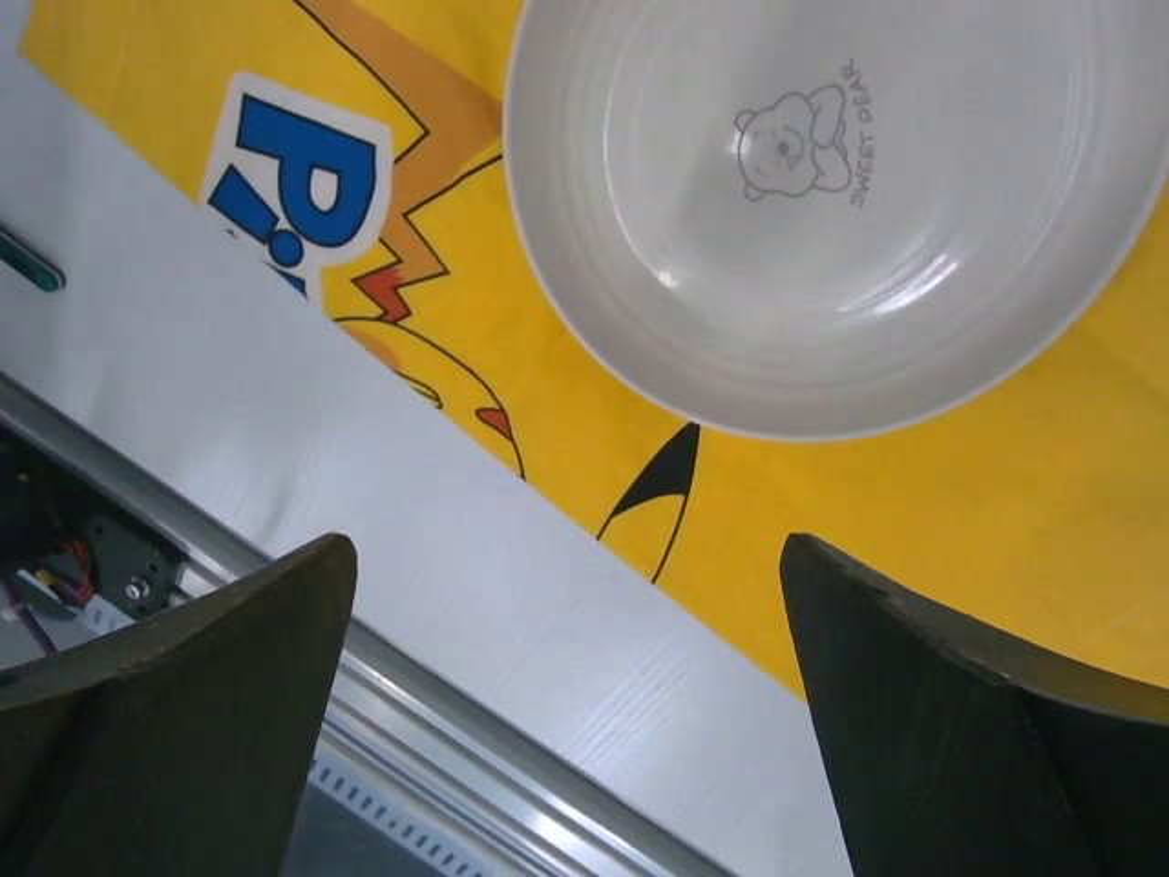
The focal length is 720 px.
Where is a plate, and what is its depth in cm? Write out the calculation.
Position in the image: (822, 201)
Edge pixels: (517, 221), (1146, 221)
Span in pixels = 1146 - 517 = 629 px
Physical span ≈ 19.4 cm
Distance = focal length × physical span / span in pixels = 720 × 19.4 / 629 = 22.2 cm
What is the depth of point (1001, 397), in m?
0.256
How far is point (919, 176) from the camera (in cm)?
23.4
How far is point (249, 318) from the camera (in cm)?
34.3
